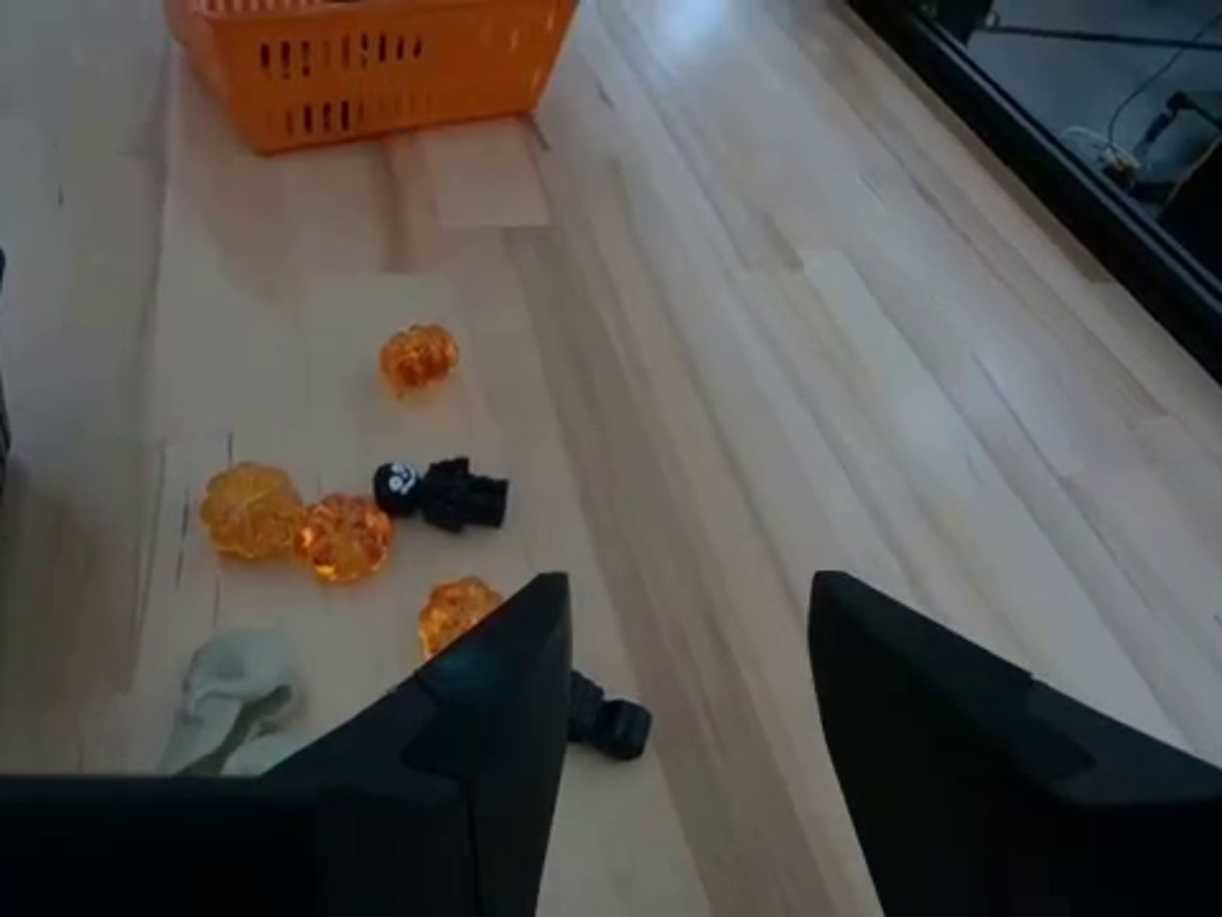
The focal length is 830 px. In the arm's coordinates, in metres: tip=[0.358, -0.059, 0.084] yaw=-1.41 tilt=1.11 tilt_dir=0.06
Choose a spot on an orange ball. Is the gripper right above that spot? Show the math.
Orange ball: at (342, 538)
Going straight down, the gripper lands at: (577, 837)
Offset right in the picture ≈ -0.061 m
Offset up in the picture ≈ 0.064 m
Picture right, in the arm's axes = (cos(yaw), sin(yaw)) = (cos(-1.41), sin(-1.41)) = (0.160, -0.987)
Picture up, in the arm's axes = (-sin(yaw), cos(yaw)) = (0.987, 0.160)
Move = offset right × picture right + offset up × picture up = -0.061 × (0.160, -0.987) + 0.064 × (0.987, 0.160) = (0.053, 0.070) m
New position = tip + move = (0.358, -0.059) + (0.053, 0.070) = (0.411, 0.011) m
Distance to move = √(0.053² + 0.070²) = 0.088 m
Lined up (within 0.02 m)? 0.088 ≥ 0.02, so no
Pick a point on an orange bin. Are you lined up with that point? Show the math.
Orange bin: at (332, 72)
Going straight down, the gripper lands at: (577, 837)
Offset right in the picture ≈ -0.101 m
Offset up in the picture ≈ 0.243 m
Picture right, in the arm's axes = (cos(yaw), sin(yaw)) = (cos(-1.41), sin(-1.41)) = (0.160, -0.987)
Picture up, in the arm's axes = (-sin(yaw), cos(yaw)) = (0.987, 0.160)
Move = offset right × picture right + offset up × picture up = -0.101 × (0.160, -0.987) + 0.243 × (0.987, 0.160) = (0.224, 0.139) m
New position = tip + move = (0.358, -0.059) + (0.224, 0.139) = (0.582, 0.080) m
Distance to move = √(0.224² + 0.139²) = 0.264 m
Lined up (within 0.02 m)? 0.264 ≥ 0.02, so no
